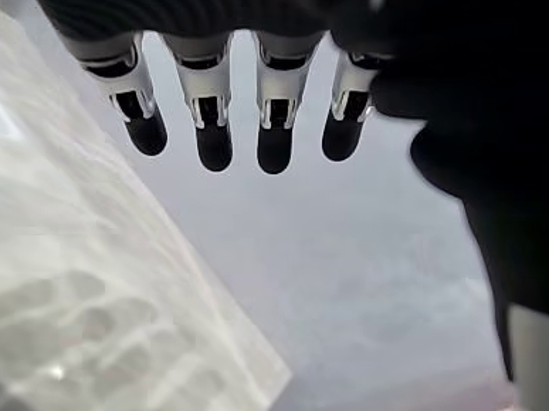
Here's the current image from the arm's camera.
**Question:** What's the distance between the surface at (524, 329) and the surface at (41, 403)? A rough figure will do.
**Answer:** My estimate is 7 inches.

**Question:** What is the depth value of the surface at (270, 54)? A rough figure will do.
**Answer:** I'd say 5 inches.

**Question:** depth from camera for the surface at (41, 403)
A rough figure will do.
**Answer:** The camera is 7 inches from the surface at (41, 403).

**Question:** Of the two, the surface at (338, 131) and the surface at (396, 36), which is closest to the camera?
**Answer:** The surface at (396, 36) is nearer the lens.

